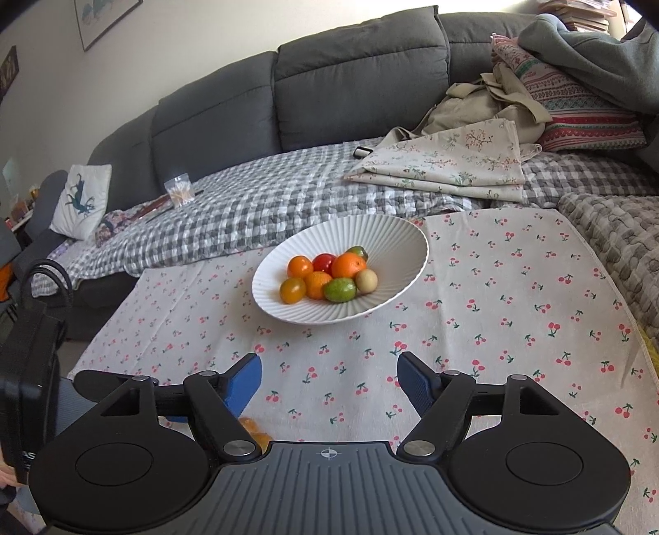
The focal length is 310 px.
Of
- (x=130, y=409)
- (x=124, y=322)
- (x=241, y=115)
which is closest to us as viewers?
(x=130, y=409)

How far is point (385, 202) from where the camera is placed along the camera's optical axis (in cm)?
46.8

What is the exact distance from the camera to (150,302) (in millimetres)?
503

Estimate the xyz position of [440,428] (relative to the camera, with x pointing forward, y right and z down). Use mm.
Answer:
(63, 26, 34)

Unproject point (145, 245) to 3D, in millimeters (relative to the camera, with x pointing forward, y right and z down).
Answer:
(617, -429, -92)

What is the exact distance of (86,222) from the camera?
3.534 feet

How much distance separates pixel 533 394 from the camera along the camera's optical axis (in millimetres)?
72

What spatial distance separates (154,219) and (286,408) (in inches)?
28.56

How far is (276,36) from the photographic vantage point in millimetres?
931

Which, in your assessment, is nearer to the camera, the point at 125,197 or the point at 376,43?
the point at 376,43

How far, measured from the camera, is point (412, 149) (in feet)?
1.920

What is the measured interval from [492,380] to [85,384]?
0.337 m

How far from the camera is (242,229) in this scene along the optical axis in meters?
0.537

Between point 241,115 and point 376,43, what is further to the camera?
point 241,115

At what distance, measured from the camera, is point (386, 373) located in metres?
0.265

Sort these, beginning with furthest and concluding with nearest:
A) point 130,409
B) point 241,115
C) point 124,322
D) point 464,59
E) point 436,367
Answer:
point 241,115 > point 464,59 > point 124,322 > point 436,367 > point 130,409

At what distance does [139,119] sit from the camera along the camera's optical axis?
1.099 m

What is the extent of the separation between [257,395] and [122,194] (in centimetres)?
132.0

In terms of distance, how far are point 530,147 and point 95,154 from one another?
182.6 cm

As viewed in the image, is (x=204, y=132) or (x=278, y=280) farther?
(x=204, y=132)

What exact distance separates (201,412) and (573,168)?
0.600 m

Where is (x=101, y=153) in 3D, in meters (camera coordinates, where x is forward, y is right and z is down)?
(1.133, -1.162, -0.664)

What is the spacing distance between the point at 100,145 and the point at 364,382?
1.758 metres
